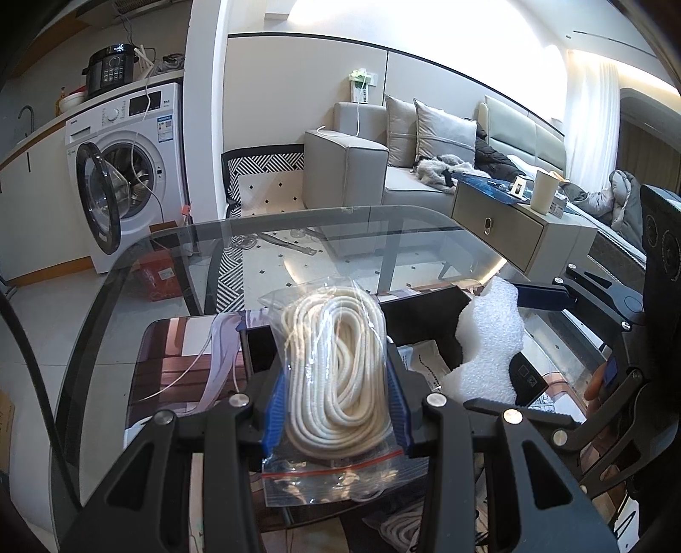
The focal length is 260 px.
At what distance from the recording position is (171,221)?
0.95 m

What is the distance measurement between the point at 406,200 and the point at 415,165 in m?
0.42

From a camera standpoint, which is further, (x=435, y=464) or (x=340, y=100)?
(x=340, y=100)

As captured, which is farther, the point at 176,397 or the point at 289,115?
the point at 289,115

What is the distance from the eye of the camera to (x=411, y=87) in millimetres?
1401

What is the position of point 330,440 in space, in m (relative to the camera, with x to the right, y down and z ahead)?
(-0.004, 0.064, 0.092)

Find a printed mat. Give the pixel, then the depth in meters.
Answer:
(178, 362), 0.205 meters

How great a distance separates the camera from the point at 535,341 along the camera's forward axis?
0.26 metres

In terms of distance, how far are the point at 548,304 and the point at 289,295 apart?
0.17 m

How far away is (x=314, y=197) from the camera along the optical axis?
139.8 centimetres

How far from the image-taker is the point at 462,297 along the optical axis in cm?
20.2

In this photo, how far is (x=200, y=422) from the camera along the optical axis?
0.07 metres

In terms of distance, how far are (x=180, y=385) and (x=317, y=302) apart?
167 millimetres

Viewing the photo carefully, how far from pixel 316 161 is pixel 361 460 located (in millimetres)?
1375

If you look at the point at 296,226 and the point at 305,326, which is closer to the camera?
the point at 305,326

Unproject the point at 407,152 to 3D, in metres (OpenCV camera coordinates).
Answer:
(0.413, -0.779, 1.393)

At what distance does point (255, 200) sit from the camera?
5.298ft

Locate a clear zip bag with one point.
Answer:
[336, 383]

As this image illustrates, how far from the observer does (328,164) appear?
3.635ft
